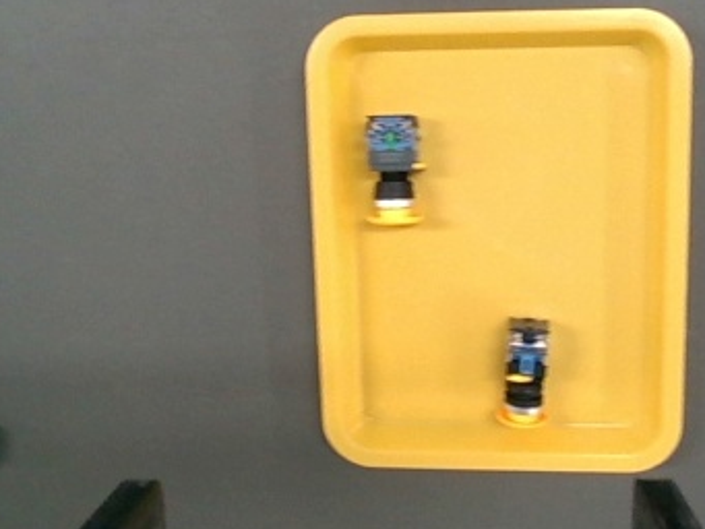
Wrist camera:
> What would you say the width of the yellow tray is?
268 mm
